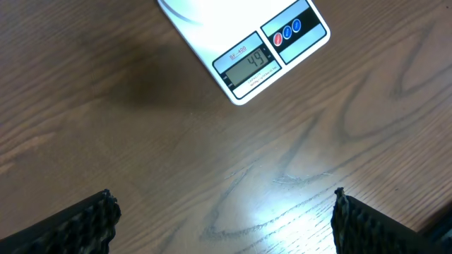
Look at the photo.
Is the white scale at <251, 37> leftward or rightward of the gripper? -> The white scale at <251, 37>? right.
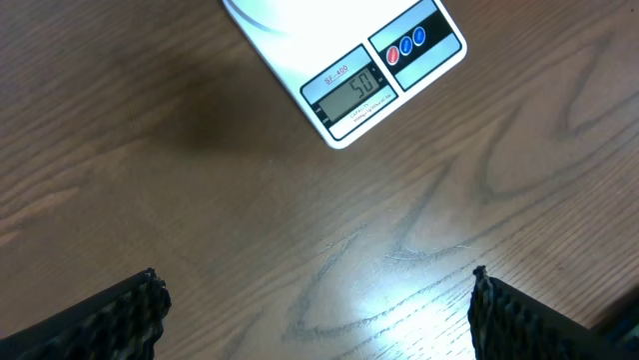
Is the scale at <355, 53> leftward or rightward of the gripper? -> The scale at <355, 53>? right.
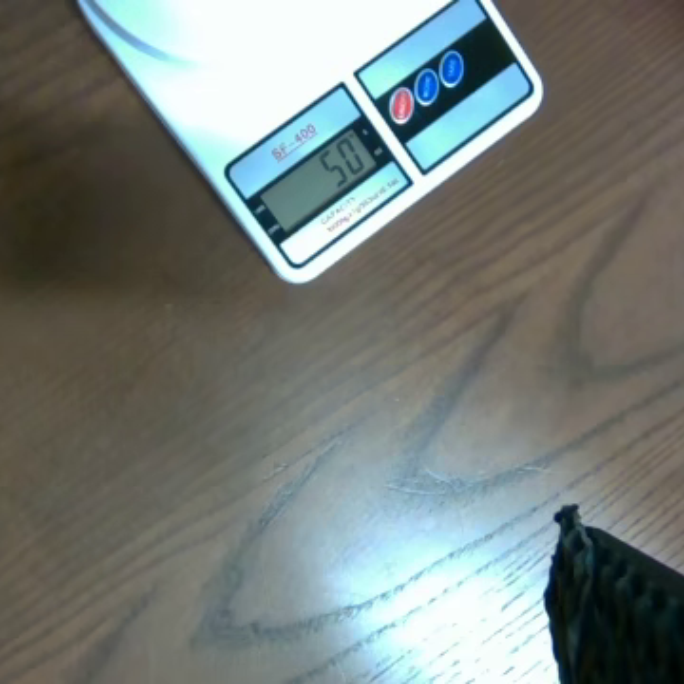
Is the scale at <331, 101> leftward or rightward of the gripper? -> The scale at <331, 101>? right.
